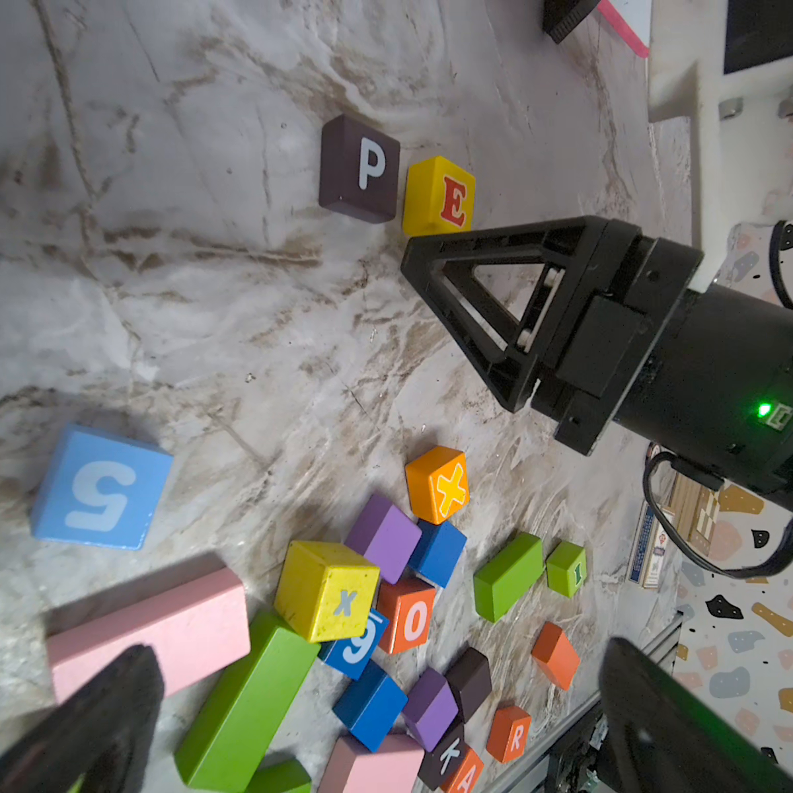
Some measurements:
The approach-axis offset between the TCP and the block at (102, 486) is 4.7cm.
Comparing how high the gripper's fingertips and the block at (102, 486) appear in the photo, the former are lower.
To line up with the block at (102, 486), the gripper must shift left.
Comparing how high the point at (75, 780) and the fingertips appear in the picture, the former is lower.
